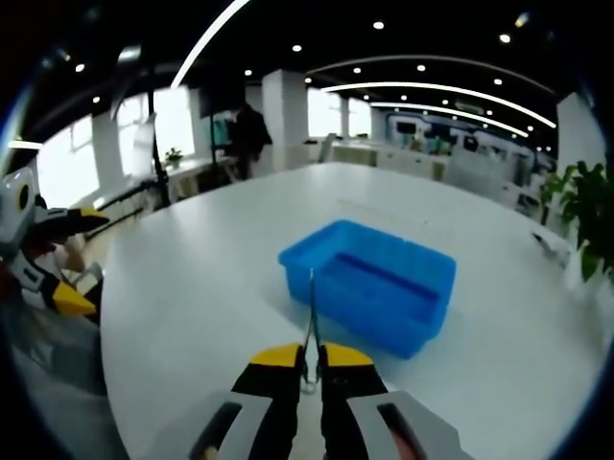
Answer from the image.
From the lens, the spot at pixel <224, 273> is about 11 inches away.
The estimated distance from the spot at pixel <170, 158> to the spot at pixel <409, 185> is 123 inches.
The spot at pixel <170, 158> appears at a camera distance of 91 inches.
